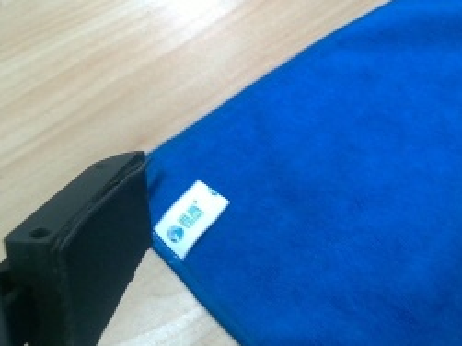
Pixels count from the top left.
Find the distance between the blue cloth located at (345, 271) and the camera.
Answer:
About 186mm from the camera.
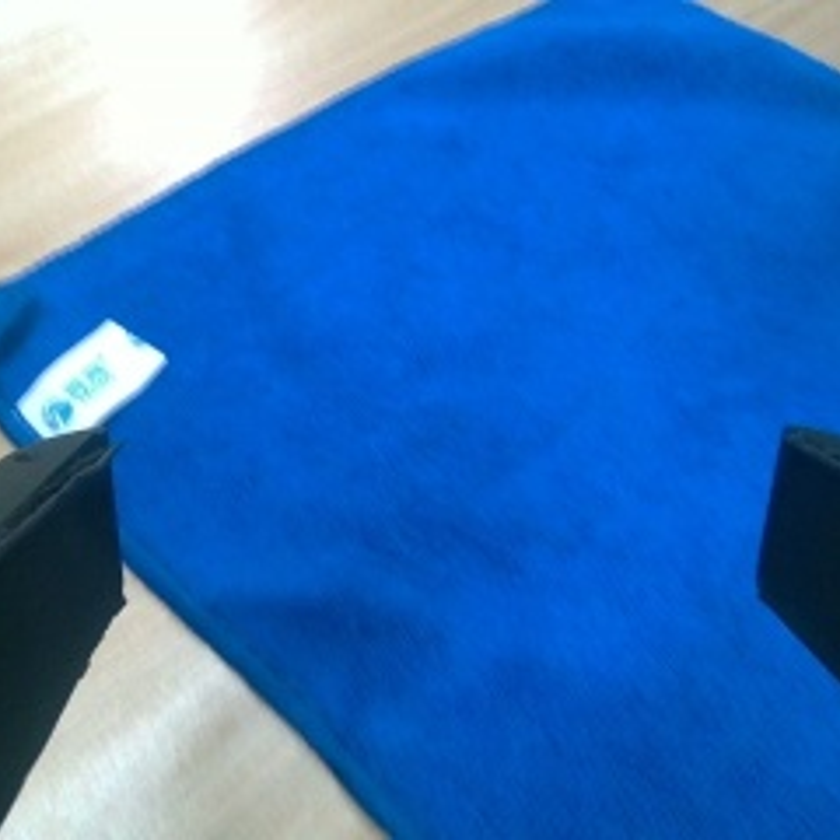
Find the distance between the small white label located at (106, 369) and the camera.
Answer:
About 192mm from the camera.
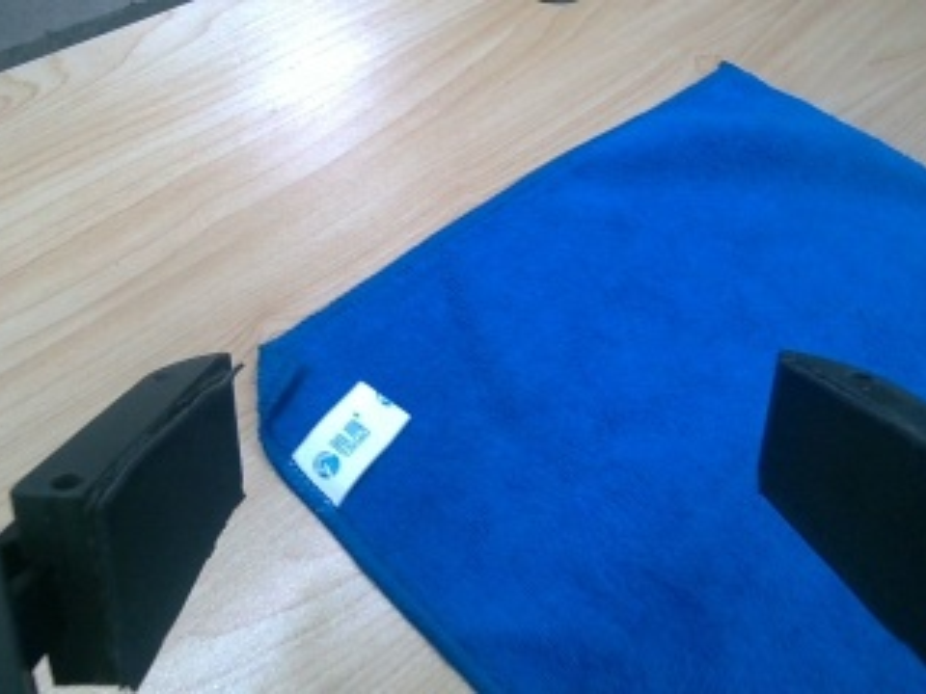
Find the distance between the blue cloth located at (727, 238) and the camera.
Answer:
About 253mm from the camera.
